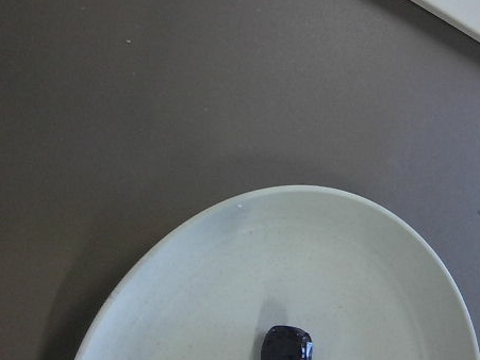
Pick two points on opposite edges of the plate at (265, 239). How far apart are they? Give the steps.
Physical span ≈ 16.7 cm
Edges: (117, 286), (456, 286)
Span in the image = 456 − 117 = 339 px
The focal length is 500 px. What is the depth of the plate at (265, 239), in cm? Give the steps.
Distance = focal length × physical span / span in the image = 500 × 16.7 / 339 = 24.6 cm
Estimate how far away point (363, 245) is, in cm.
25.7
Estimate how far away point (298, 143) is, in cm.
26.4
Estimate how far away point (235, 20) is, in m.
0.262
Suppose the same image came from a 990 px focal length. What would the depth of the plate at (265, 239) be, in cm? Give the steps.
Distance = focal length × physical span / span in the image = 990 × 16.7 / 339 = 48.8 cm
